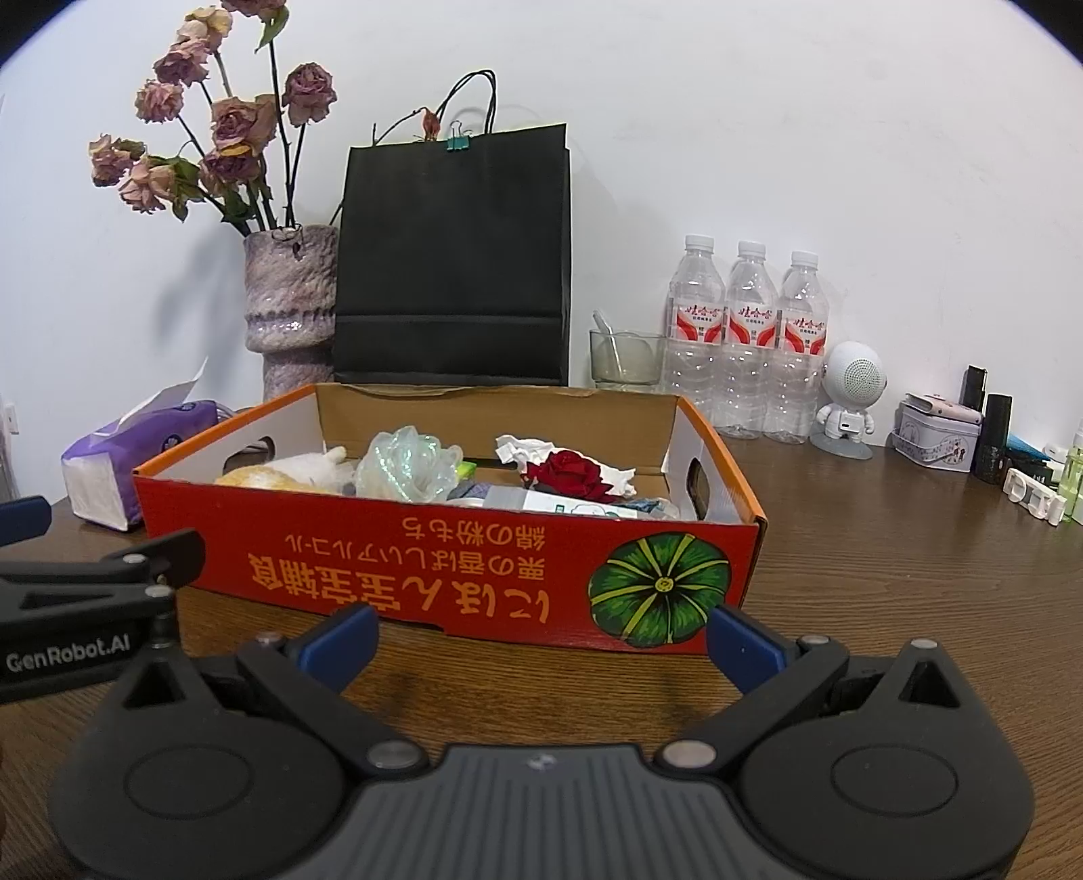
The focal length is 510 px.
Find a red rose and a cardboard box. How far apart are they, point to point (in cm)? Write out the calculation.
Red rose: at (569, 474), depth ~ 32.5 cm
Cardboard box: at (505, 575), depth ~ 20.9 cm
Difference across the image ~ 5.5 cm
Depth difference = 32.5 - 20.9 = 11.6 cm
Straight-line distance = sqrt(difference across the image**2 + depth difference**2) = sqrt(5.5**2 + 11.6**2) = 12.8 cm
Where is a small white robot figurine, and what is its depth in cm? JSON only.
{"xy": [855, 380], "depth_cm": 49.1}
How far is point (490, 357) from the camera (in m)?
0.503
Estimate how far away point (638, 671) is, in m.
0.211
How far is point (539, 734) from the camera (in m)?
0.178
